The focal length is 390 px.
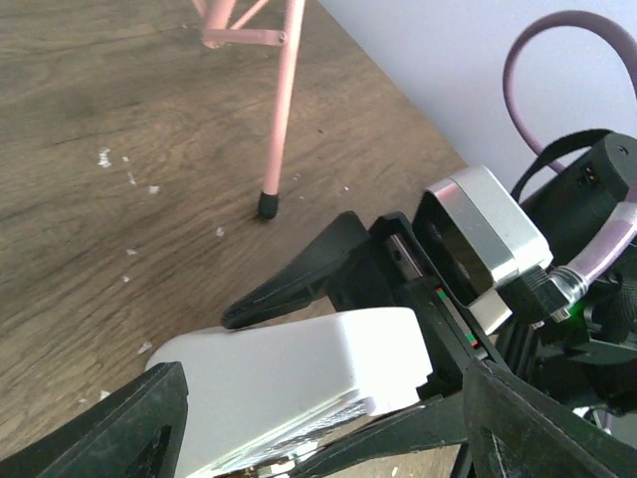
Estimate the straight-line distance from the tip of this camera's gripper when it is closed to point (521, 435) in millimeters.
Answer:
44

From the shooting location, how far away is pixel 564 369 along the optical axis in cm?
44.6

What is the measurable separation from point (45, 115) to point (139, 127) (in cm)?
7.2

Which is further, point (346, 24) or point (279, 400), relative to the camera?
point (346, 24)

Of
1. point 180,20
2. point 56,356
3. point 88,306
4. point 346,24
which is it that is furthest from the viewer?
point 346,24

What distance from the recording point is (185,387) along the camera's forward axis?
0.305 feet

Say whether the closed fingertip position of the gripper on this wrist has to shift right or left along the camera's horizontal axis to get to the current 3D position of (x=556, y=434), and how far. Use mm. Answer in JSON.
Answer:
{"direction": "right", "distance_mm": 35}

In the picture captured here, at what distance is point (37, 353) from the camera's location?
0.24 metres

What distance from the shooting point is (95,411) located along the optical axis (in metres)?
0.07

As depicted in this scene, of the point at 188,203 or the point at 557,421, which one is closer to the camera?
the point at 557,421

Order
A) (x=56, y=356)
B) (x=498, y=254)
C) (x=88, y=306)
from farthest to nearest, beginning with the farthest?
(x=88, y=306) → (x=56, y=356) → (x=498, y=254)

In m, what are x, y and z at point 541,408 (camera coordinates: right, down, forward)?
(0.038, 0.029, 0.066)

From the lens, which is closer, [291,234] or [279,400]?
[279,400]

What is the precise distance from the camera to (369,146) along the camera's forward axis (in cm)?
53.6

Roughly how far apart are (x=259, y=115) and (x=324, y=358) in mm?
370

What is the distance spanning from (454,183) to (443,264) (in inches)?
1.89

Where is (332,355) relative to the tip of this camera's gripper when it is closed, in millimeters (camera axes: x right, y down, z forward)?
(3, 5, 43)

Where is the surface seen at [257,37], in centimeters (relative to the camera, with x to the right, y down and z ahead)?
(-5.5, -17.2, 32.4)

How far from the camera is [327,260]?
183mm

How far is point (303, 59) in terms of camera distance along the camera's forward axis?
55.2cm

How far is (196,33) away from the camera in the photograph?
46.0cm

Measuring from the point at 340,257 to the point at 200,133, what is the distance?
0.27m

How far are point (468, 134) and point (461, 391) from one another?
0.62 metres

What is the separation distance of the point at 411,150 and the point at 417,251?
429 mm

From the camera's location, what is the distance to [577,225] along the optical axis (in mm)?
186

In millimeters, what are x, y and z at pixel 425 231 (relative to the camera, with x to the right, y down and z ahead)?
(44, -5, 168)

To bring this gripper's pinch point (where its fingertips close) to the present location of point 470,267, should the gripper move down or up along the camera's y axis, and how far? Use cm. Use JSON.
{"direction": "up", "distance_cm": 2.6}
